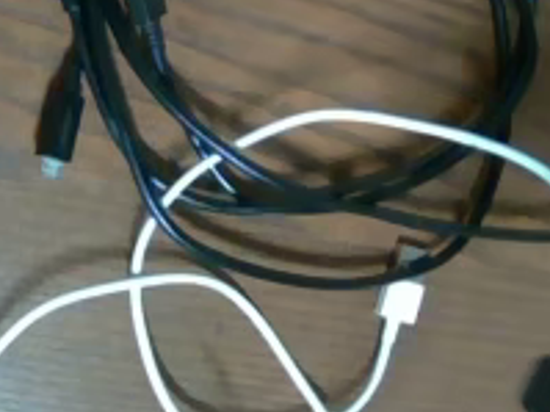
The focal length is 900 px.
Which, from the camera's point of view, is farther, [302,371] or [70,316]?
[302,371]

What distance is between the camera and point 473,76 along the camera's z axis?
1.094 feet

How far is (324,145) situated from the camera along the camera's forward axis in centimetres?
31.1

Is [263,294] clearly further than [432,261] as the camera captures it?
No

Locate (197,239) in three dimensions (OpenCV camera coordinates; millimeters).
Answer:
(-26, 11, 295)

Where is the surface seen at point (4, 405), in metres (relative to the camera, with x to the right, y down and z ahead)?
(-0.085, 0.063, 0.273)

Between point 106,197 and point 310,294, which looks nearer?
point 106,197

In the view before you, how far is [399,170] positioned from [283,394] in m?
0.09

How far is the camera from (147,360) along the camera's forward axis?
0.29 meters

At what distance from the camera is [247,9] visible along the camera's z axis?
0.29m

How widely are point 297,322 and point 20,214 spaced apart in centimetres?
10.3

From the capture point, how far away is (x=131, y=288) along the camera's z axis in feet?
0.94

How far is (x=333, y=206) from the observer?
31.2 centimetres

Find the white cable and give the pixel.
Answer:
[404,305]

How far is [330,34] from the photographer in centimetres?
30.7

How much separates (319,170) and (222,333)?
0.06 m

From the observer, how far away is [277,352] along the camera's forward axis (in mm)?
313

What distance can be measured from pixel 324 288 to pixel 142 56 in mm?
102
